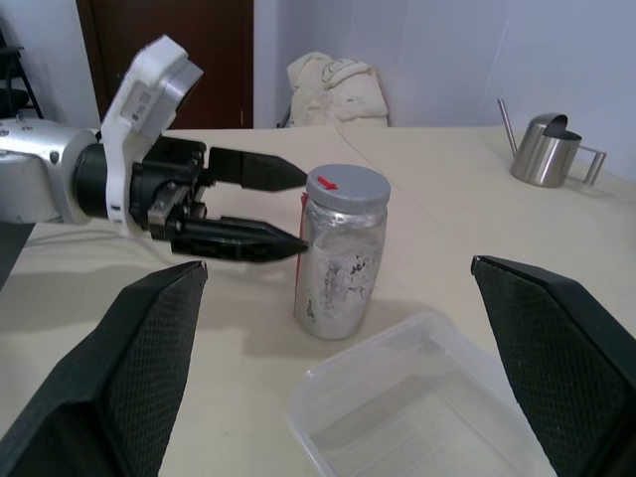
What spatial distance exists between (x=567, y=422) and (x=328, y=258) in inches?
6.91

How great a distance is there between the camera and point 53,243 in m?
0.334

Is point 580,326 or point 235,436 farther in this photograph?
point 235,436

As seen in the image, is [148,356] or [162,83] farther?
[162,83]

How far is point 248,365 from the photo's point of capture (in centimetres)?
24.7

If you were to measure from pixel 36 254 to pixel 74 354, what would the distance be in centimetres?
32.1

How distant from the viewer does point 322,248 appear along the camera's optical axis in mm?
235

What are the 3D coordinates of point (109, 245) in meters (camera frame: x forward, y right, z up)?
(0.339, -0.175, -0.011)

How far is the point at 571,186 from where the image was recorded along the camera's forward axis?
0.582 metres

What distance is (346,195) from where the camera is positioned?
0.722 ft

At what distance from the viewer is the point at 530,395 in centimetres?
7.7

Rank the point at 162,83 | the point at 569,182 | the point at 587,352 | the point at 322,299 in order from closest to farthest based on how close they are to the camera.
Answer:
the point at 587,352 → the point at 162,83 → the point at 322,299 → the point at 569,182

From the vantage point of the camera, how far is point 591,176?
21.54 inches

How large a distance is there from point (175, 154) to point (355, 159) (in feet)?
1.264

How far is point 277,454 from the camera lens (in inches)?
7.81

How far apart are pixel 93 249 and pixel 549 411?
347mm

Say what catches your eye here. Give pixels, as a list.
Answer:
- dark door [221,60]

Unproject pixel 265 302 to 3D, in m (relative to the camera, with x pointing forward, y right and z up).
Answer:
(0.297, -0.035, -0.052)
